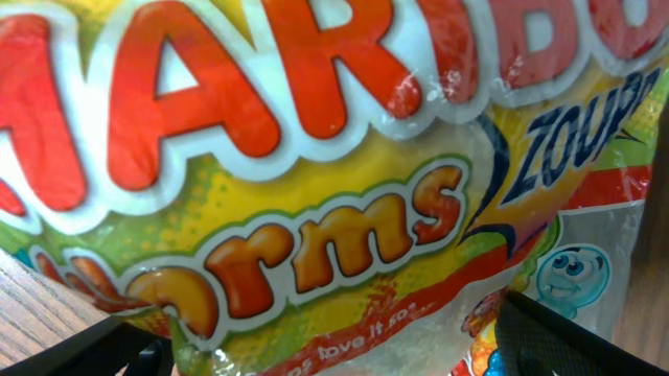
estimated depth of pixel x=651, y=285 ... 10.9cm
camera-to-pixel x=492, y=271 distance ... 6.4cm
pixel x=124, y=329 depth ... 7.1cm
